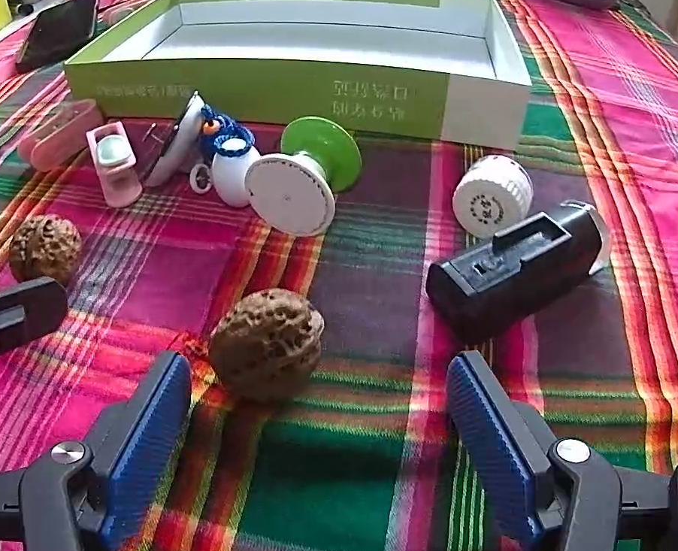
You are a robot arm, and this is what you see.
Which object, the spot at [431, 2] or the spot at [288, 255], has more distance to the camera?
the spot at [431, 2]
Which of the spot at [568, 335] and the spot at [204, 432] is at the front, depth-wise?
the spot at [204, 432]
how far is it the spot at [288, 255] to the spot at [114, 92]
14.4 centimeters
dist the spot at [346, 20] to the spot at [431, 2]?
6.3 centimeters
